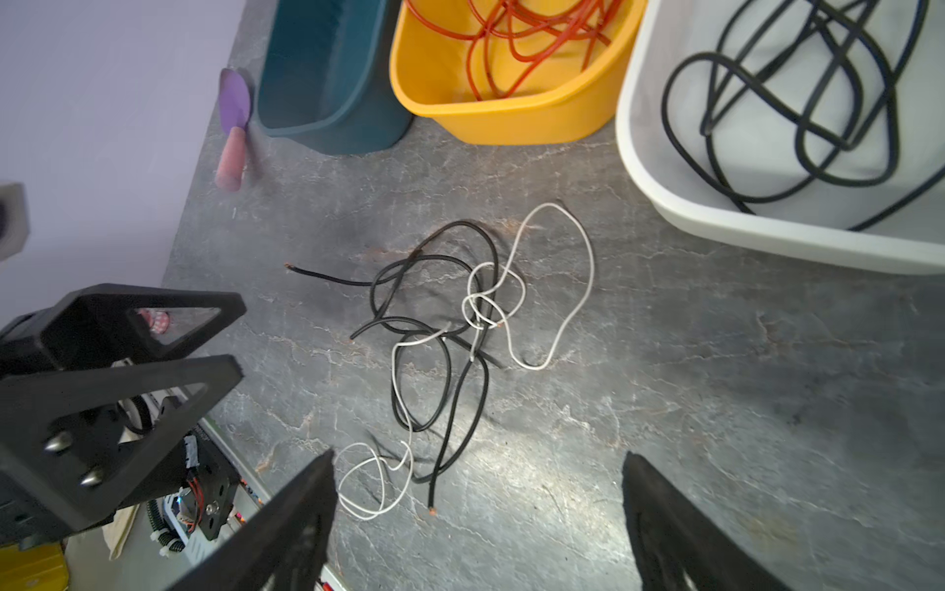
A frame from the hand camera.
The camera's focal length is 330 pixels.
to get centred horizontally in the frame, the white plastic tub located at (667, 35) needs to go left.
from the camera's view, the white plastic tub located at (667, 35) is, relative to the teal bin located at (326, 101), on the right.
If the robot picked up the teal bin located at (326, 101), it would carry it to the yellow bin located at (562, 105) by moving it to the right in the frame.
the teal bin located at (326, 101) is the destination; in depth from the camera, the yellow bin located at (562, 105) goes farther
